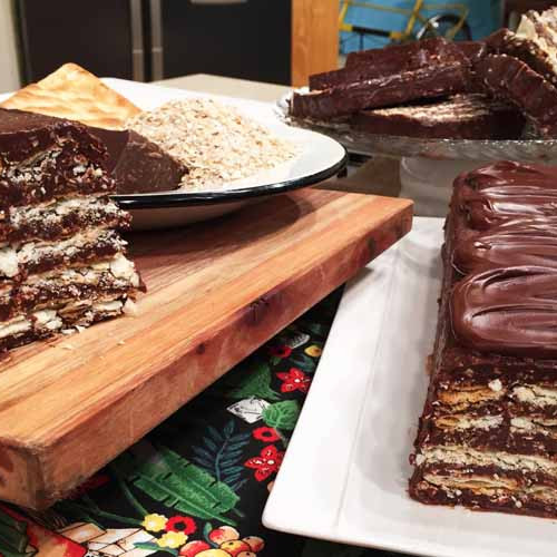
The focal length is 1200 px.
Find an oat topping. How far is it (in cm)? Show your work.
Location: (213, 140)
Opposite edges: (128, 120), (293, 156)
Span in pixels = √((293 - 128)² + (156 - 120)²) = 169 px
True span ≈ 10.1 cm
Distance = focal length × true span / span in pixels = 1200 × 10.1 / 169 = 71.7 cm
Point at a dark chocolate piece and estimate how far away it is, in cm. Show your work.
Location: (382, 91)
Opposite edges: (291, 109), (467, 74)
Span in pixels = √((467 - 291)² + (109 - 74)²) = 179 px
True span ≈ 13.1 cm
Distance = focal length × true span / span in pixels = 1200 × 13.1 / 179 = 87.8 cm
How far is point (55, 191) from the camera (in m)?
0.56
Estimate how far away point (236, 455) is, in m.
0.57
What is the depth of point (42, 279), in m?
0.57
